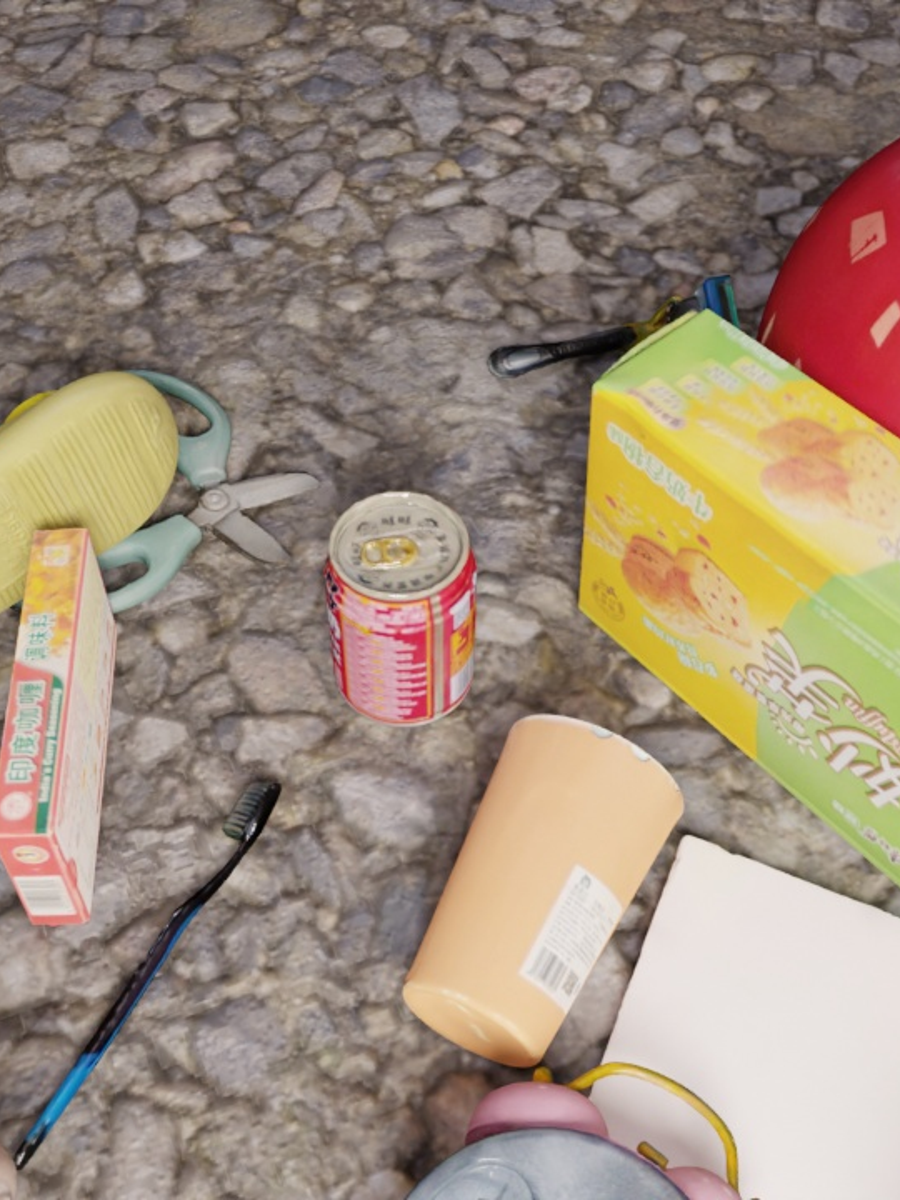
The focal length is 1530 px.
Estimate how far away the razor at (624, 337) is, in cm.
83.6
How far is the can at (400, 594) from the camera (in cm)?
67.9
